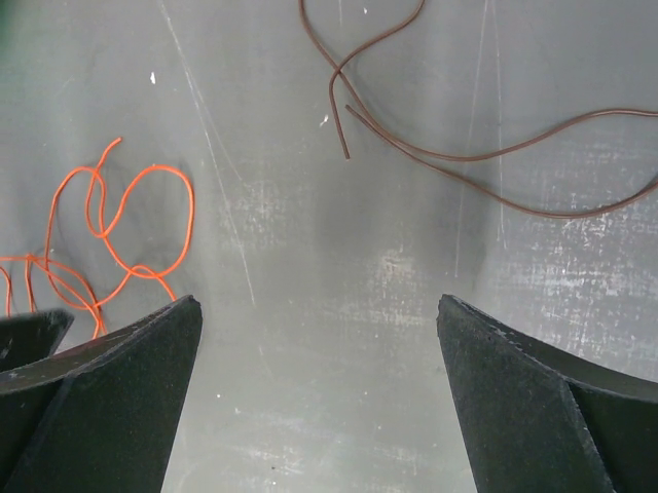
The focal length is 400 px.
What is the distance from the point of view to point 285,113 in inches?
8.57

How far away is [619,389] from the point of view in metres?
0.068

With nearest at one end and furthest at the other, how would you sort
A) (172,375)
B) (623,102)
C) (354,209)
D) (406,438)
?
(172,375) → (623,102) → (354,209) → (406,438)

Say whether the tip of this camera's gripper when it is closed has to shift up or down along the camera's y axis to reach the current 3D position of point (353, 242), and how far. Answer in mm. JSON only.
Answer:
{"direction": "up", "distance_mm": 24}

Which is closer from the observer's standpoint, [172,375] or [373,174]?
[172,375]

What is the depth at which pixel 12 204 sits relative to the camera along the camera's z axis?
0.306m

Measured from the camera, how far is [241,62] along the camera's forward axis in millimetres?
220

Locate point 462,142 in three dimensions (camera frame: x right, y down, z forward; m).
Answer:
(0.064, -0.051, 0.192)

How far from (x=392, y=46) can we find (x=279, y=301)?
15.2 cm

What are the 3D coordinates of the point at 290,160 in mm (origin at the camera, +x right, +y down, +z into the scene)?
(-21, -49, 223)

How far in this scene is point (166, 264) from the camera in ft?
0.882

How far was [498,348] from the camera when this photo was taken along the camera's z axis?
98 mm

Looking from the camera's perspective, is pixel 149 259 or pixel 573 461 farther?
pixel 149 259

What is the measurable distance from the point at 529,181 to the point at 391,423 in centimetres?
15.6

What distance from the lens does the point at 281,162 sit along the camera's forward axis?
225 mm

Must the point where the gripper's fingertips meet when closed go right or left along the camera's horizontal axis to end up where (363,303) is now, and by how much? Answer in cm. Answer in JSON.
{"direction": "right", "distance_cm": 2.3}

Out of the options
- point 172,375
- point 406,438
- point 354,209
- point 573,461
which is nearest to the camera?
point 573,461

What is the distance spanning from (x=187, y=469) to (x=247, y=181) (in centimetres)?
23.0

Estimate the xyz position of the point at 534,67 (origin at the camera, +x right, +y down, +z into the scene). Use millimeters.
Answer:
(90, -80, 175)

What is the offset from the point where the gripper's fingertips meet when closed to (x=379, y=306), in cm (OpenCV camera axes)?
(3.2, 1.1, 7.6)

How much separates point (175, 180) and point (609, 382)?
0.241 meters

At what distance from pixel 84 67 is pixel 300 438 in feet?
0.912

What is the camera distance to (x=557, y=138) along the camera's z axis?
0.584 feet

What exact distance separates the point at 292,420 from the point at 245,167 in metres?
0.164

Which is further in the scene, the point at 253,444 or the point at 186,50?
the point at 253,444

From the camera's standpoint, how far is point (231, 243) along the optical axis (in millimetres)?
248

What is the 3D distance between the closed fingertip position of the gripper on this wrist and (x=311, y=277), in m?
0.087
